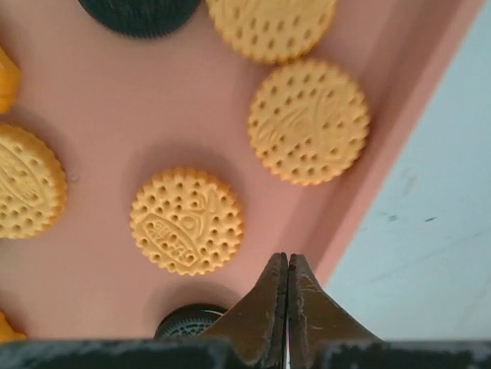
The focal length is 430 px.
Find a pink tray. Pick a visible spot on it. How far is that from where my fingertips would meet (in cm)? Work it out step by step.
Where the fingertips would meet: at (288, 263), depth ≈ 14.9 cm
Pink tray: at (132, 106), depth ≈ 17.2 cm
Forward = object depth - fingertip depth = 17.2 - 14.9 = 2.3 cm
Right of the fingertips ≈ -6.4 cm
Down from the fingertips ≈ -6.1 cm
Straight-line distance = sqrt(forward^2 + right^2 + down^2) = sqrt(2.3^2 + (-6.4)^2 + (-6.1)^2) = 9.1 cm
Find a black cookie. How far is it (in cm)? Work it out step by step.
Location: (141, 3)
Edges: (82, 5), (197, 5)
Size in pixels = 197 - 82 = 115 px
Actual size ≈ 4.0 cm
Distance = focal length * actual size / size in pixels = 430 * 4.0 / 115 = 15.0 cm
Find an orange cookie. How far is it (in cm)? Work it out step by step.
Location: (187, 225)
Edges: (130, 221), (243, 221)
Size in pixels = 243 - 130 = 113 px
Actual size ≈ 4.6 cm
Distance = focal length * actual size / size in pixels = 430 * 4.6 / 113 = 17.5 cm
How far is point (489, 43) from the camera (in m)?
0.180
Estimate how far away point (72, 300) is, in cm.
19.9
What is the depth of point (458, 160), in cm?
19.8
